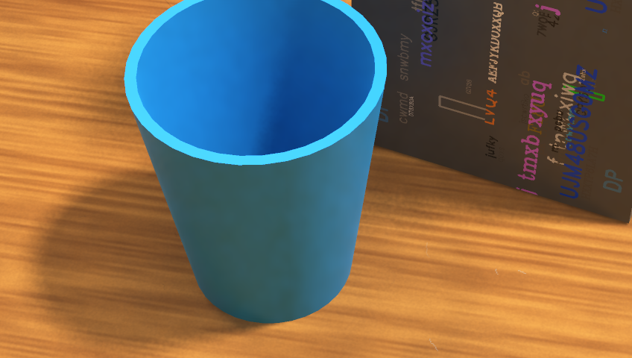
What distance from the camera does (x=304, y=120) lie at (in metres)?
0.410

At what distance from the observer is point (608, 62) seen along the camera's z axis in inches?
15.12

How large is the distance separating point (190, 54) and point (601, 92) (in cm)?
11.2

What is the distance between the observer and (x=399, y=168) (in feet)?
1.455

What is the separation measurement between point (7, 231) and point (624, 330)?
0.599 feet

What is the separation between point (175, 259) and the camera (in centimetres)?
42.3

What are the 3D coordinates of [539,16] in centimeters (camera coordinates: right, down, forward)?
(5.9, -4.3, 38.3)

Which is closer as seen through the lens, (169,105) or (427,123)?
(169,105)

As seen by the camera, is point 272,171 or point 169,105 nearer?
point 272,171

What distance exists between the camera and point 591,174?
417 millimetres

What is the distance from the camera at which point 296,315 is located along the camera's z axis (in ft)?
1.328

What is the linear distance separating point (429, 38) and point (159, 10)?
12.5 centimetres

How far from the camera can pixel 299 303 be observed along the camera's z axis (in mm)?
400

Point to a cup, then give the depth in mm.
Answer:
(261, 104), 409 mm

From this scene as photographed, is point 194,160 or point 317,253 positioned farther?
point 317,253

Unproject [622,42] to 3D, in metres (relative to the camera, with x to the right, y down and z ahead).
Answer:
(0.080, -0.036, 0.377)

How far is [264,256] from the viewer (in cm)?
37.6

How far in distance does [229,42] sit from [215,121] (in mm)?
25
